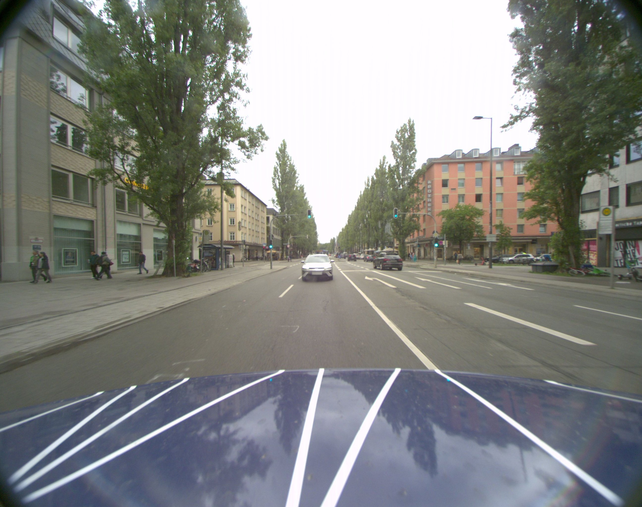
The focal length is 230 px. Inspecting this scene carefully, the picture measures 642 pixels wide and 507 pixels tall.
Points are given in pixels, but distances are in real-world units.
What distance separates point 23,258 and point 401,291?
2070 centimetres

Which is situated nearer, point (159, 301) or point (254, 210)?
point (159, 301)

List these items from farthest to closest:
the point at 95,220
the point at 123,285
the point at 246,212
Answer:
1. the point at 246,212
2. the point at 95,220
3. the point at 123,285

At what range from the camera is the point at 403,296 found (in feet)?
27.2

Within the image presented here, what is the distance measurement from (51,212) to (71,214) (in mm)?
1164

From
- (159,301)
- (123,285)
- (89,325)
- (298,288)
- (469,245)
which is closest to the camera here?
(89,325)

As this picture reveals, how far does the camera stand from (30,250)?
13226 mm

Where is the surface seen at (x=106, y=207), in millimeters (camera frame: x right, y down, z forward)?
(-17107, -3867, 17864)

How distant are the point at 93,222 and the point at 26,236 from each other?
13.2 ft

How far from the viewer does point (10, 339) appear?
184 inches

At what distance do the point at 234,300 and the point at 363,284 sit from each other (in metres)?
6.19

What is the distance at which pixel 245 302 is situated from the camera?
7.96 metres

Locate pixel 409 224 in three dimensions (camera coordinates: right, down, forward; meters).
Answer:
(15.90, -5.72, 41.19)

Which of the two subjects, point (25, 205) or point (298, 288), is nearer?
point (298, 288)

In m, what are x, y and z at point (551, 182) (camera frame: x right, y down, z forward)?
(15.14, -4.88, 14.89)

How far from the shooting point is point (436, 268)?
74.3 feet

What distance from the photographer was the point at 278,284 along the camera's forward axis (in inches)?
489

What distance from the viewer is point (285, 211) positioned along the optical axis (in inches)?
2059

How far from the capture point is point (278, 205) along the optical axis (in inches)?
2195

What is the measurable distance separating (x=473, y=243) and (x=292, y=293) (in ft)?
143

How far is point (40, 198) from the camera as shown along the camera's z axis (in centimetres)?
1367

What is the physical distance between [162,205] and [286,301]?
37.8ft

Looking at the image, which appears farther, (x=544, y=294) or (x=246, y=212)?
(x=246, y=212)
